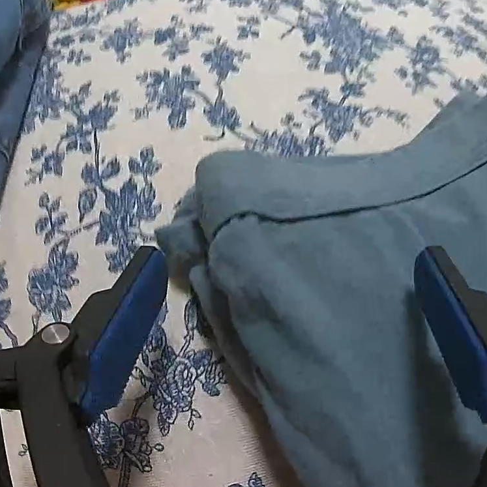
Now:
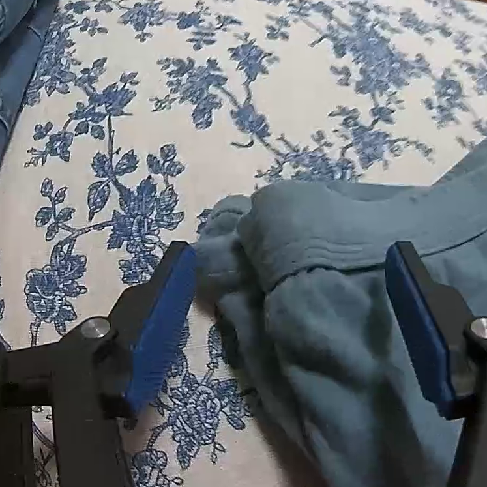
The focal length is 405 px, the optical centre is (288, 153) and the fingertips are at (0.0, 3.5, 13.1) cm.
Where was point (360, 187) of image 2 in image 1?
[326, 159]
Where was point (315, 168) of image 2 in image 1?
[284, 149]
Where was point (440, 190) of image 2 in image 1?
[403, 148]
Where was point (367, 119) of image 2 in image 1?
[337, 96]
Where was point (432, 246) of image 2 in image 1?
[392, 199]
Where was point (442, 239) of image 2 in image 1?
[404, 191]
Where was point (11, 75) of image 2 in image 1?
[6, 109]
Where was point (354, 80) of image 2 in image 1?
[324, 62]
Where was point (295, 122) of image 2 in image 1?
[265, 110]
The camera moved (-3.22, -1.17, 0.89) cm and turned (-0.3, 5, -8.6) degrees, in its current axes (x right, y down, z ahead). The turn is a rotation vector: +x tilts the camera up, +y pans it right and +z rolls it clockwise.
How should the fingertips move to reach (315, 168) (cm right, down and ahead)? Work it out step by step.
Same point in image 1: (284, 149)
Lens distortion: small
Without the rotation = (284, 149) rotated by (0.3, -5, 8.6) degrees = (249, 144)
Shift in x = 249 − 315 = -66 px
Pixels from centre = 249 − 288 = -39 px
Depth = (focal length × move right − pixels from centre × move ahead) / shift = (405 × (-3.22) − (-39) × 0.89) / (-66) = (-1304.1 − (-34.71)) / (-66) = -1269.39 / (-66) = 19.2 cm
Right of the camera = (x − centre x) × depth / focal length = (315 − 288) × 19.2 / 405 = 1.3 cm
Down from the camera = (y − centre y) × depth / focal length = (168 − 153) × 19.2 / 405 = 0.7 cm
From the fingertips = (right, down, depth) − fingertips = (1.3, 0.7, 19.2) − (0.0, 3.5, 13.1) = (1.3, -2.8, 6.1) cm
Would closing now pinch that exact spot? no
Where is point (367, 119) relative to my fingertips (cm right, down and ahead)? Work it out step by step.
Same point in image 1: (337, 96)
Lens distortion: small
Without the rotation = (337, 96) rotated by (0.3, -5, 8.6) degrees = (310, 100)
Shift in x = 310 − 367 = -57 px
Pixels from centre = 310 − 288 = 22 px
Depth = (focal length × move right − pixels from centre × move ahead) / shift = (405 × (-3.22) − 22 × 0.89) / (-57) = (-1304.1 − 19.58) / (-57) = -1323.68 / (-57) = 23.2 cm
Right of the camera = (x − centre x) × depth / focal length = (367 − 288) × 23.2 / 405 = 4.5 cm
Down from the camera = (y − centre y) × depth / focal length = (119 − 153) × 23.2 / 405 = -1.9 cm
From the fingertips = (right, down, depth) − fingertips = (4.5, -1.9, 23.2) − (0.0, 3.5, 13.1) = (4.5, -5.4, 10.1) cm
Would closing now pinch that exact spot? no
